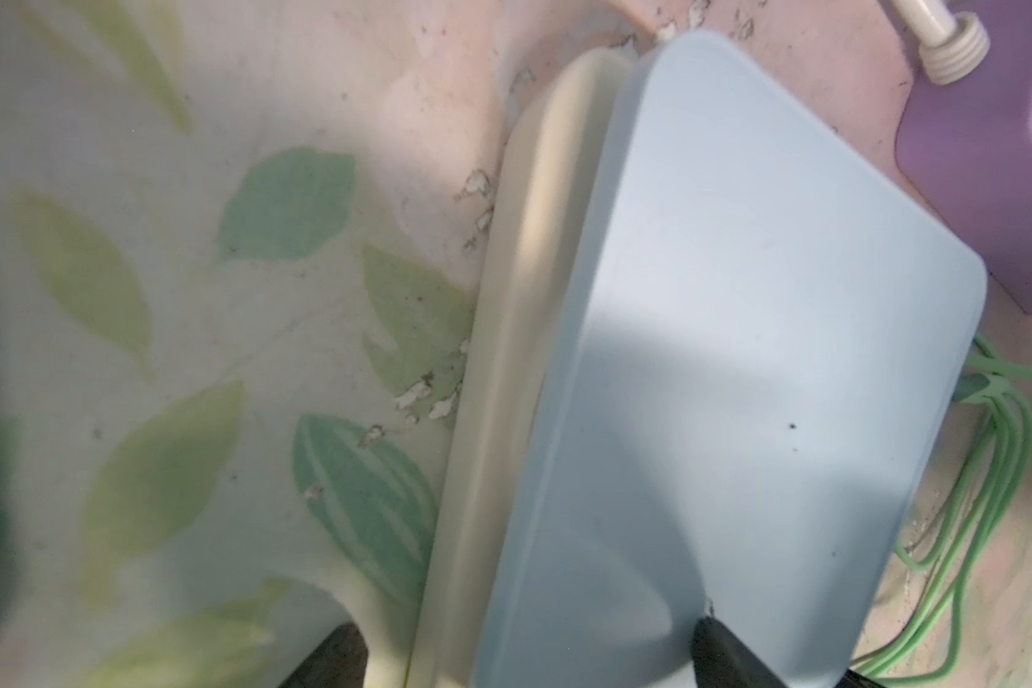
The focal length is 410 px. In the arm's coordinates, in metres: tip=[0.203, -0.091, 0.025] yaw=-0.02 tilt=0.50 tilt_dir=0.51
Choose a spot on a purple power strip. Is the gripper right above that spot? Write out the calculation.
Purple power strip: at (983, 159)
Going straight down, the gripper lands at: (527, 627)
Gap right in the image ≈ 0.153 m
Gap up in the image ≈ 0.108 m
Image right, in the arm's axes = (cos(yaw), sin(yaw)) = (cos(-0.02), sin(-0.02)) = (1.000, -0.020)
Image up, in the arm's axes = (-sin(yaw), cos(yaw)) = (0.020, 1.000)
Move = gap right · image right + gap up · image up = 0.153 · (1.000, -0.020) + 0.108 · (0.020, 1.000) = (0.155, 0.105) m
New position = tip + move = (0.203, -0.091) + (0.155, 0.105) = (0.358, 0.014) m
Distance to move = √(0.155² + 0.105²) = 0.187 m
Lined up (within 0.02 m)? 0.187 ≥ 0.02, so no
